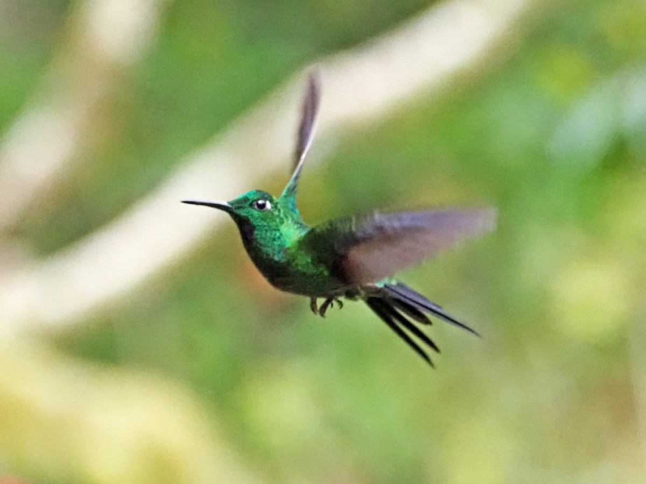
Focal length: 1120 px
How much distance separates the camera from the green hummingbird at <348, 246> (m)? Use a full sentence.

The green hummingbird at <348, 246> lies at roughly 0.383 meters from the camera.

